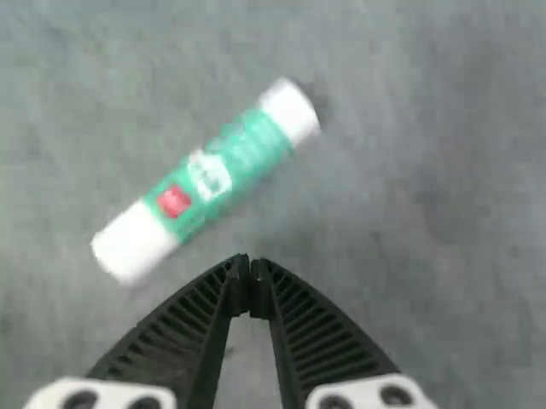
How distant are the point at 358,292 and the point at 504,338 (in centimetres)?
5.2

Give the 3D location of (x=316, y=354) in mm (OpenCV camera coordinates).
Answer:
(8, 35, 90)

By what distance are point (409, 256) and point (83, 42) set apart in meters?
0.14

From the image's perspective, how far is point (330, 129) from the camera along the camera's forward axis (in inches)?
5.27

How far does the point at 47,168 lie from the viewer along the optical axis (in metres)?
0.13

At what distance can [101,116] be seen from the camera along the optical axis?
134mm

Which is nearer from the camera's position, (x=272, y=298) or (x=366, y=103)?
(x=272, y=298)

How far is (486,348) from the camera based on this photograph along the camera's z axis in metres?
0.13

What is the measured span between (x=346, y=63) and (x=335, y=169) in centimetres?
3.8

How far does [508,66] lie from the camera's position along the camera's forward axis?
136mm

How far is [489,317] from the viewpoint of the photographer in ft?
0.43

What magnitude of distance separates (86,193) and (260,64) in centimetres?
7.5

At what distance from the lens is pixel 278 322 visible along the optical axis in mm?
101

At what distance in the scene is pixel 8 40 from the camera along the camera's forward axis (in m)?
0.14

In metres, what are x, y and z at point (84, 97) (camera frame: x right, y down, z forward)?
(-0.068, -0.038, 0.134)

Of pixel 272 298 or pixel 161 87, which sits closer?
pixel 272 298
